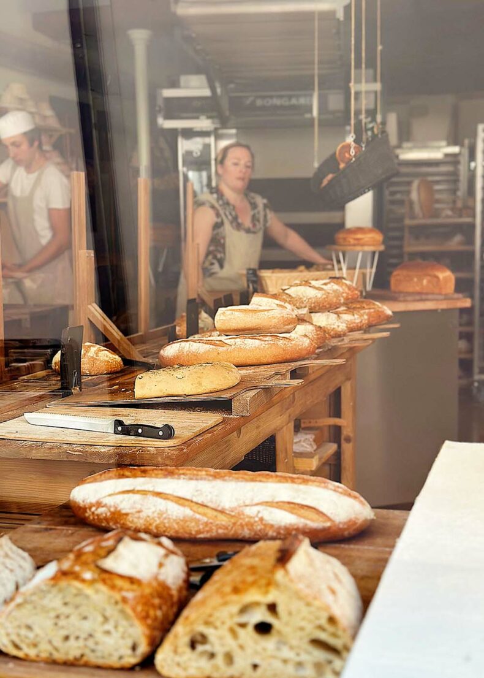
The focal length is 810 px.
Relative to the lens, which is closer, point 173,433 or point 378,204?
point 173,433

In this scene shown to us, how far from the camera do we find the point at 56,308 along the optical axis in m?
3.35

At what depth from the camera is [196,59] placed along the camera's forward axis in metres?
6.27

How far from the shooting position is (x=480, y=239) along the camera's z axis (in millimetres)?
7094

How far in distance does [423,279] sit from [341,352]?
164 cm

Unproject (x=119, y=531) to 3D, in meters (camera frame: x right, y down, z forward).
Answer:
(-0.12, 0.19, 0.80)

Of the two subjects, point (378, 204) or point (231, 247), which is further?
point (378, 204)

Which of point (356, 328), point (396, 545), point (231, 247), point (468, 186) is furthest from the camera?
point (468, 186)

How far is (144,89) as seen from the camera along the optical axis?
5.61 m

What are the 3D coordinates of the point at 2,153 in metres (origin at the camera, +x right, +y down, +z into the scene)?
(-1.18, -0.91, 3.97)

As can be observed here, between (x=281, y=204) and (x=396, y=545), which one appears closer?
(x=396, y=545)

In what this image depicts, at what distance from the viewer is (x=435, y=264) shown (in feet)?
14.7

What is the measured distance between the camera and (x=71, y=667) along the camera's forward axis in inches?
27.1

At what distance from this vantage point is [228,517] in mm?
938

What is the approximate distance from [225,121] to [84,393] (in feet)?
16.8

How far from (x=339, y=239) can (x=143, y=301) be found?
1881mm

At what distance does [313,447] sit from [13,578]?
225 centimetres

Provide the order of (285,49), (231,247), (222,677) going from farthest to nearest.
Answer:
(285,49) → (231,247) → (222,677)

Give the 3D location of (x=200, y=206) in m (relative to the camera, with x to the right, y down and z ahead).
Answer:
(-0.25, -0.79, 4.85)

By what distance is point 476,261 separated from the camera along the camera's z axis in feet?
23.3

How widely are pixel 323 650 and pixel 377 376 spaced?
3.28 meters

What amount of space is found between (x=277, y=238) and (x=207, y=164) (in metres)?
1.40

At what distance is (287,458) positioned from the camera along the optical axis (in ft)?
7.52
